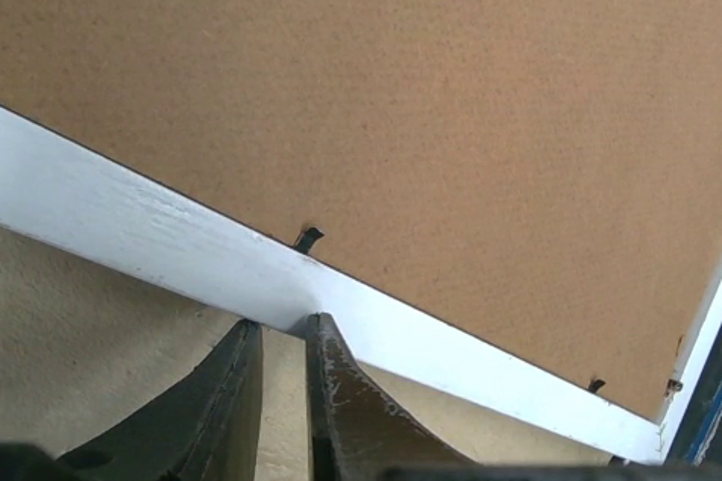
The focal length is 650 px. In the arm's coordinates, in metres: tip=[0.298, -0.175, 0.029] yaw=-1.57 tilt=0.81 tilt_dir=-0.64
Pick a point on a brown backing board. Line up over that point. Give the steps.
Brown backing board: at (440, 52)
Where the gripper would land: (276, 323)
Error right in the picture ≈ 0.049 m
Error up in the picture ≈ 0.062 m
Picture right, in the arm's axes = (cos(yaw), sin(yaw)) = (cos(-1.57), sin(-1.57)) = (0.001, -1.000)
Picture up, in the arm's axes = (-sin(yaw), cos(yaw)) = (1.000, 0.001)
Move = error right × picture right + error up × picture up = 0.049 × (0.001, -1.000) + 0.062 × (1.000, 0.001) = (0.062, -0.049) m
Goal = tip + move = (0.298, -0.175) + (0.062, -0.049) = (0.360, -0.224) m
Length of the move = √(0.062² + (-0.049)²) = 0.079 m
Already lined up (within 0.02 m)? 0.079 ≥ 0.02, so no
